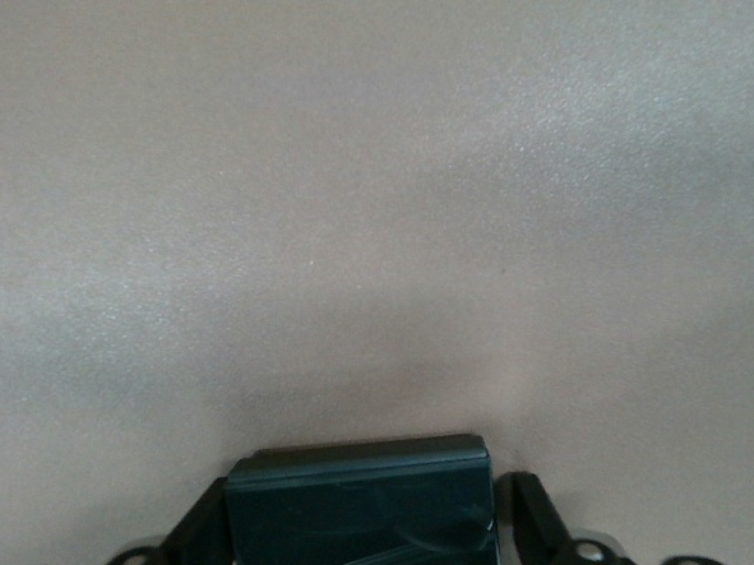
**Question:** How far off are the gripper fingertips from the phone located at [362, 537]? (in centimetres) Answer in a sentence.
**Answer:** The Euclidean distance from the gripper fingertips to the phone located at [362, 537] is 3.6 cm.

